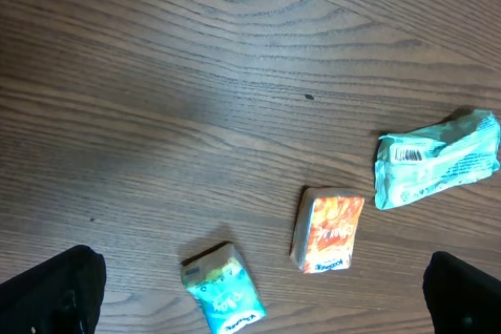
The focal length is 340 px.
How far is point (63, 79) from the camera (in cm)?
24.0
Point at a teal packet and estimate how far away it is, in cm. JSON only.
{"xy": [440, 157], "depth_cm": 30.9}
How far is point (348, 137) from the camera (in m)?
0.313
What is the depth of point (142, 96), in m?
0.257
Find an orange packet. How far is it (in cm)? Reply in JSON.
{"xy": [330, 208], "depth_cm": 29.8}
